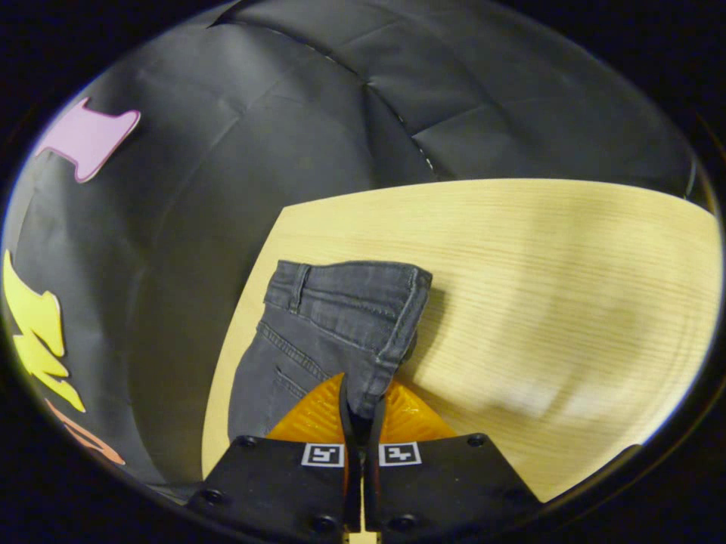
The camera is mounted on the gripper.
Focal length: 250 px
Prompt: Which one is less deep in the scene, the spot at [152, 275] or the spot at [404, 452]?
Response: the spot at [404, 452]

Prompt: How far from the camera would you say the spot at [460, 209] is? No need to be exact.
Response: 0.16 metres

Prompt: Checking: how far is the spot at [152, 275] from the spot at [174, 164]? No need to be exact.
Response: 0.22 metres

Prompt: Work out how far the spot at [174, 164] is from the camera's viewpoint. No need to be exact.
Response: 0.29 metres

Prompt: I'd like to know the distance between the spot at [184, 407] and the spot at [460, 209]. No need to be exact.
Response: 0.65 metres

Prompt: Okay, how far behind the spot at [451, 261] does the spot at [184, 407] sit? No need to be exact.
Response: 0.20 metres

